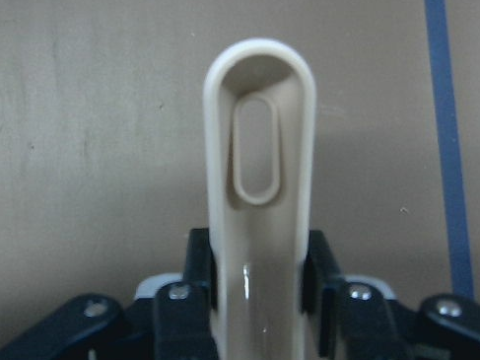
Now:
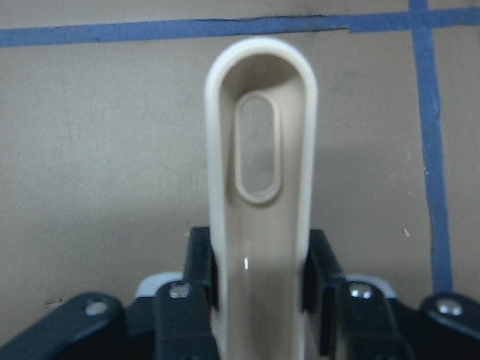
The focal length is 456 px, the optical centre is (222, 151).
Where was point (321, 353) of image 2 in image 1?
on the gripper
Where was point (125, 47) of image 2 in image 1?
out of view
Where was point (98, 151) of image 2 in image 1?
out of view
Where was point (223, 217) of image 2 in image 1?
moved
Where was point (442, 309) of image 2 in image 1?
on the gripper
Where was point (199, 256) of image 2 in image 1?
on the gripper
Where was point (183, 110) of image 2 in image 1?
out of view
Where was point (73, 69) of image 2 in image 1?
out of view
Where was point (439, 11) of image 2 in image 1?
out of view
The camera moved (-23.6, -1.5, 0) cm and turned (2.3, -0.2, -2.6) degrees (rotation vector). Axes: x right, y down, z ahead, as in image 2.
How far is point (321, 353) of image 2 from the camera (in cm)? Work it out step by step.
In image 1: it moves with the camera, so can't triangulate
Estimated depth: about 12.1 cm
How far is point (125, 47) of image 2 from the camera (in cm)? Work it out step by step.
In image 1: out of view, so can't triangulate
Estimated depth: about 24.8 cm
